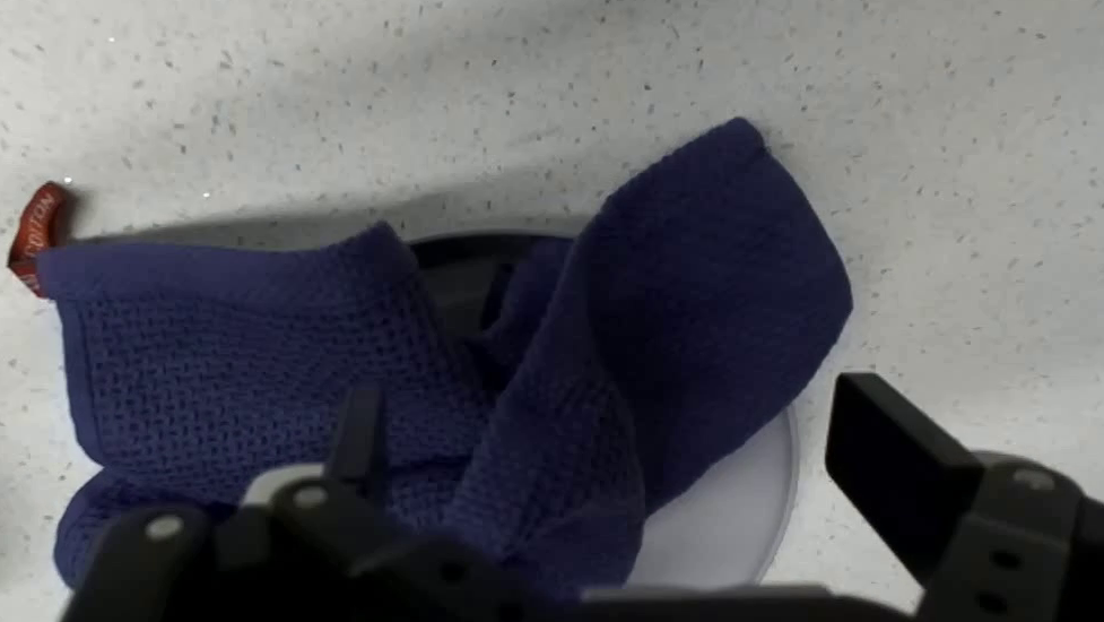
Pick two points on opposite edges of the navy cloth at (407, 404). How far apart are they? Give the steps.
Real span ~ 25.3 cm
Edges: (98, 463), (843, 322)
Apparent span = sqrt((843 - 98)**2 + (463 - 322)**2) = 758 px
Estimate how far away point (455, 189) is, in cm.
27.7
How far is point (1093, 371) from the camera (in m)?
0.36
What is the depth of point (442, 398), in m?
0.23
